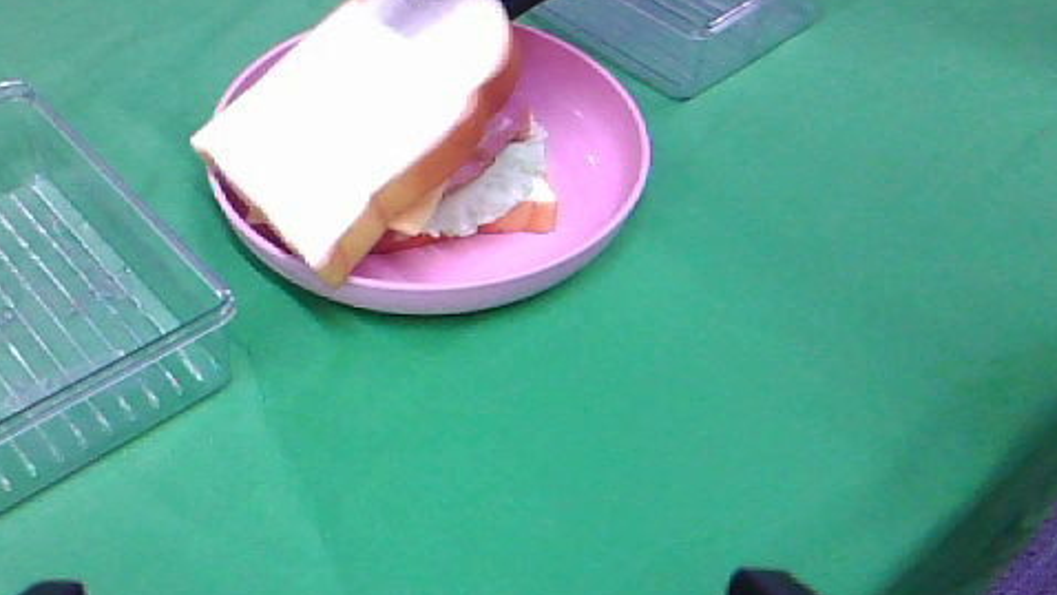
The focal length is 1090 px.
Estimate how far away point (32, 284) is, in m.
0.50
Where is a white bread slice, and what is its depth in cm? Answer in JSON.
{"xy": [370, 113], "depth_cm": 45.9}
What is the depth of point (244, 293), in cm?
49.8
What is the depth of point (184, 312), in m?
0.48
